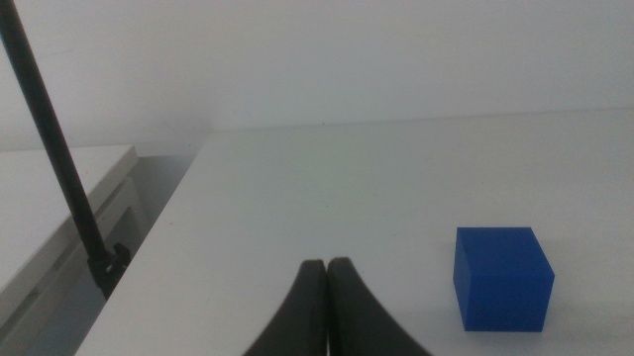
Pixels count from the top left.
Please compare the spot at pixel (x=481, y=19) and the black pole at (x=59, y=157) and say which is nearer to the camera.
The black pole at (x=59, y=157) is nearer.

